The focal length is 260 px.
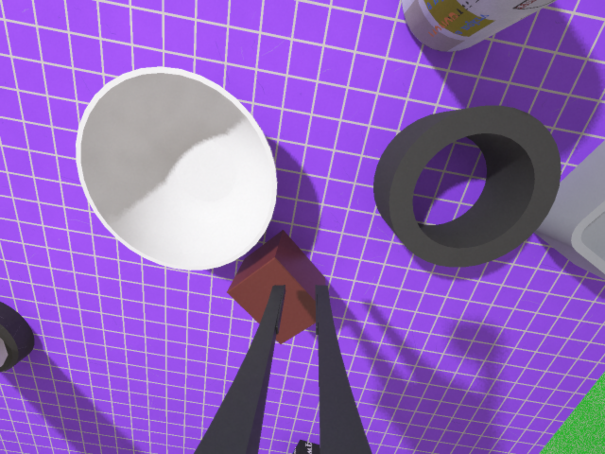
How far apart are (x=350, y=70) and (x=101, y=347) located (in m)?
0.376

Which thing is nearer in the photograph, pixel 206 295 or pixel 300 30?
pixel 300 30

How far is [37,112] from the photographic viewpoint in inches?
8.10

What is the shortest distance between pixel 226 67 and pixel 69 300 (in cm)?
28.1

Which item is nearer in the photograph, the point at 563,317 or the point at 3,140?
the point at 3,140

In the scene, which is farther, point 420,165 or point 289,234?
point 289,234

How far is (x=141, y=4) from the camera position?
0.179 m

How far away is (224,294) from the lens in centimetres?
25.9

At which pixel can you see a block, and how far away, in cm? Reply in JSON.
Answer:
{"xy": [279, 270], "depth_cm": 18.3}

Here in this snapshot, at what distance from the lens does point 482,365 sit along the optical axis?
0.915 feet

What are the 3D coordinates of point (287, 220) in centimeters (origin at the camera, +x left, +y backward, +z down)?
(1.3, -23.0, -0.5)

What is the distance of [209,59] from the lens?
0.619 ft

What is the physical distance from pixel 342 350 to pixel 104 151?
0.278 metres

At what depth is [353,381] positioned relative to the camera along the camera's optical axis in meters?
0.294

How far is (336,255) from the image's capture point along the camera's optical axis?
0.240 meters

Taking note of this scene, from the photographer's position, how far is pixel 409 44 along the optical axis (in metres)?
0.181

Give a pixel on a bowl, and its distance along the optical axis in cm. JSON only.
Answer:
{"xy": [176, 168], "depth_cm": 21.3}

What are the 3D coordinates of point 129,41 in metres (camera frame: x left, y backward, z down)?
(0.125, -0.187, -0.135)

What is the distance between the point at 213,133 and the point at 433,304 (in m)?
0.254
